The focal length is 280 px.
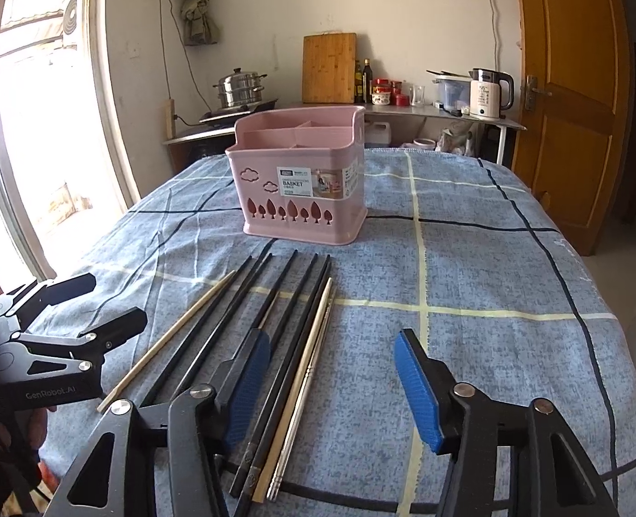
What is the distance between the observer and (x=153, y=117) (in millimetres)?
1201

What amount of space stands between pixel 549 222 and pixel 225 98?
1.515m

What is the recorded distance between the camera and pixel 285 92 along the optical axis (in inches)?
59.34

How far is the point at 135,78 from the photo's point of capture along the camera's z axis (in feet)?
3.291

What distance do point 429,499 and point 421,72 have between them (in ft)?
5.608

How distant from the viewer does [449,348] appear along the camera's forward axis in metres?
0.186

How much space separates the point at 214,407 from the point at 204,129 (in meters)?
1.562

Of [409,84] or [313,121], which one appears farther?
[409,84]

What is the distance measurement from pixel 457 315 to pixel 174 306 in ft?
0.851

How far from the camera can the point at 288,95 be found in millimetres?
1512

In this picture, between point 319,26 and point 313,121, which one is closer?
point 313,121

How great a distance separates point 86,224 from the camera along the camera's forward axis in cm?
226.3

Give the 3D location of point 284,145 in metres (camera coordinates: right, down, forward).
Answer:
(-0.040, -0.131, 0.313)

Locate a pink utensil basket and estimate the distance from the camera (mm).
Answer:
[302, 186], 288 mm

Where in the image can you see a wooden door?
[571,93]

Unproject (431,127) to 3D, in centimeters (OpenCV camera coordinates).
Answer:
(63.6, -74.8, 140.4)

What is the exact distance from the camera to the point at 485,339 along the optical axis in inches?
7.30

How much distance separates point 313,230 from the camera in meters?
0.318

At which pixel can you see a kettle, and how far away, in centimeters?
(488, 93), 88.3 centimeters

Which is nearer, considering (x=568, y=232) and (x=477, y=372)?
(x=477, y=372)
